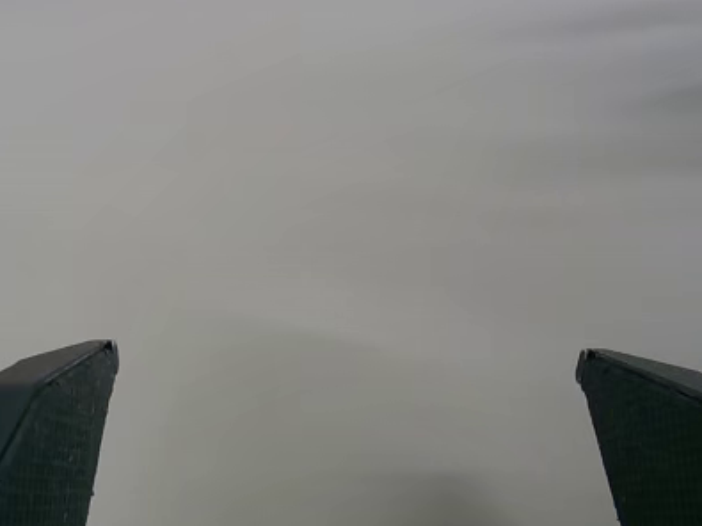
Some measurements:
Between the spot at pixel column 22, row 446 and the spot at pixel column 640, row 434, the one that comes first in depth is the spot at pixel column 22, row 446.
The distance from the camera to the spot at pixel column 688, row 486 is 2.9 inches.
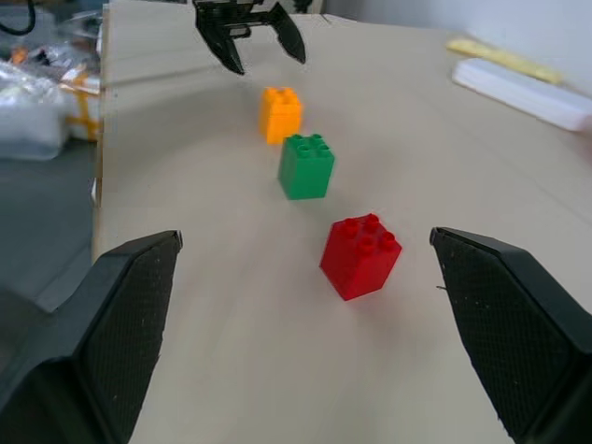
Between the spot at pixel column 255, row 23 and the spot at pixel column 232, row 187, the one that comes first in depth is the spot at pixel column 232, row 187.
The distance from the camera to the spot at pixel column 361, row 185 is 12.3 inches.
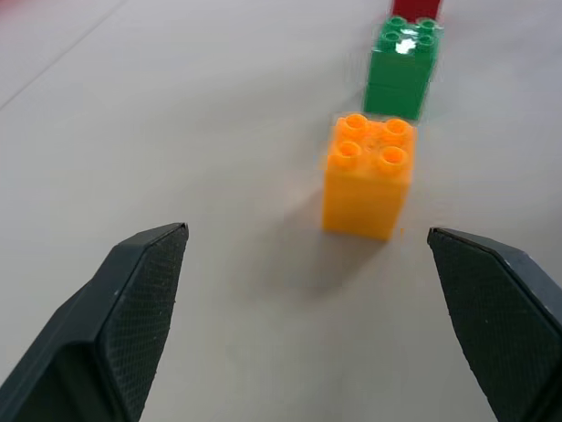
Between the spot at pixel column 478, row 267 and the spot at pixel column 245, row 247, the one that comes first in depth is the spot at pixel column 478, row 267.
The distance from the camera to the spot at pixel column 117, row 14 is 12.8 inches.
